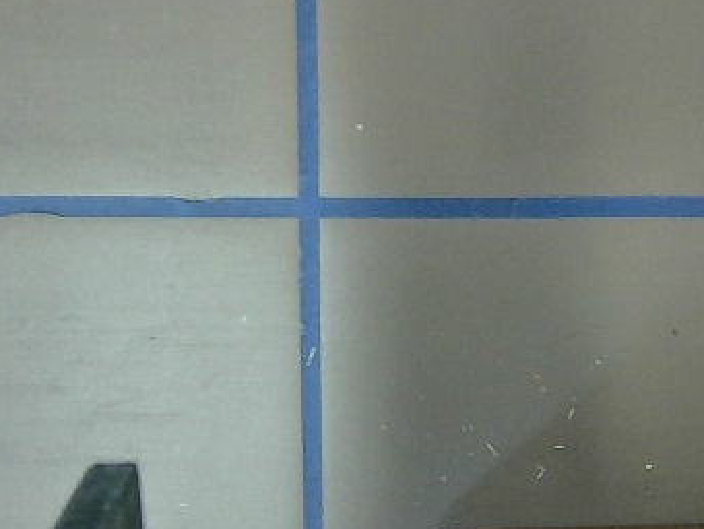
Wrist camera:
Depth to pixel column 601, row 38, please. 44.1 cm
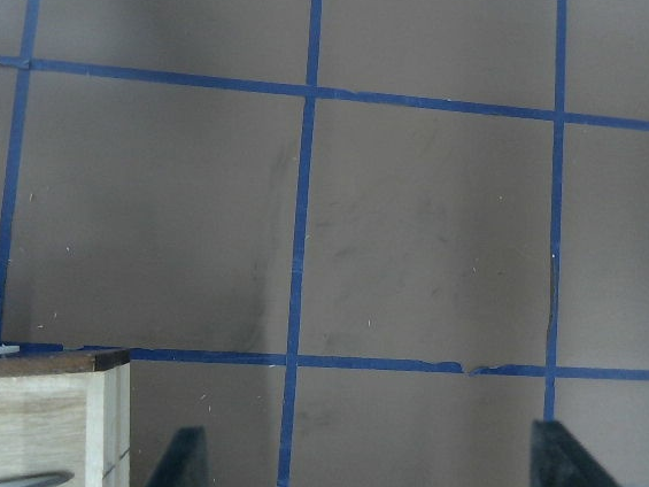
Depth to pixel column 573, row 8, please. 50.2 cm
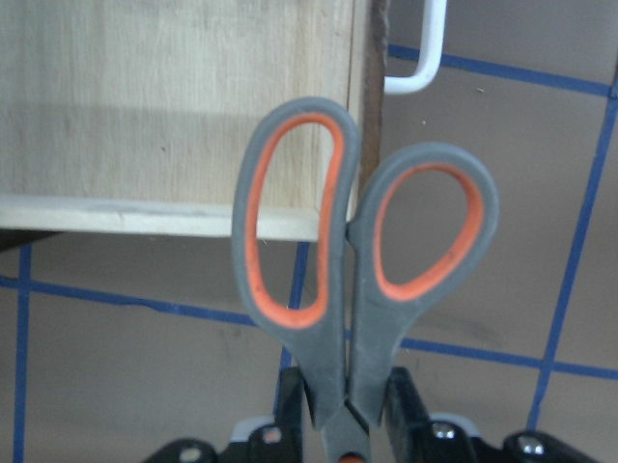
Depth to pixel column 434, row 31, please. 24.0 cm
